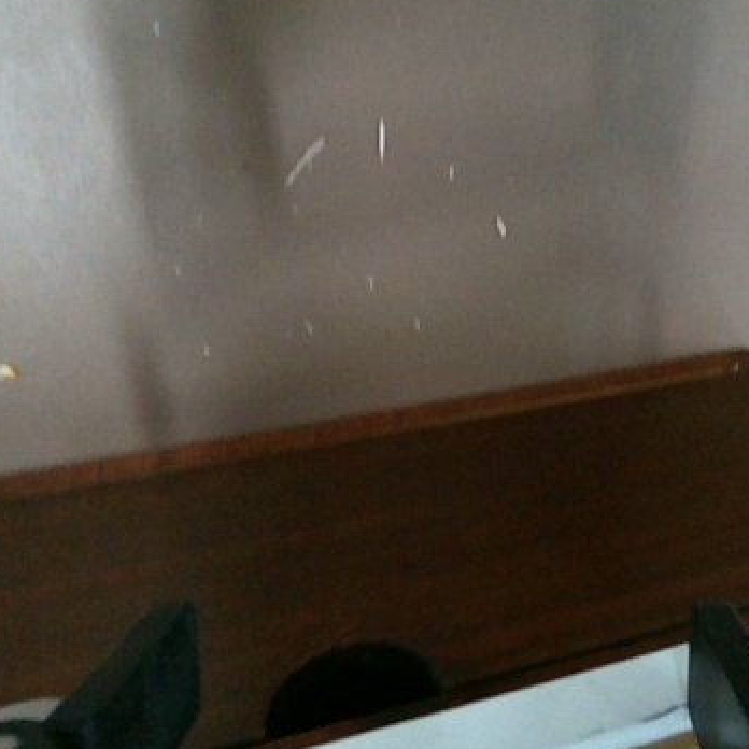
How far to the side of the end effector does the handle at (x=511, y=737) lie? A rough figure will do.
Right: 14 mm.
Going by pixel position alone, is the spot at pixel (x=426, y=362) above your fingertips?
Yes.
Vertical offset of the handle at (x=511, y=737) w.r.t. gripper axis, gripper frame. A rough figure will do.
Down: 9 mm.
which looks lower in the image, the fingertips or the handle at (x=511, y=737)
The handle at (x=511, y=737).
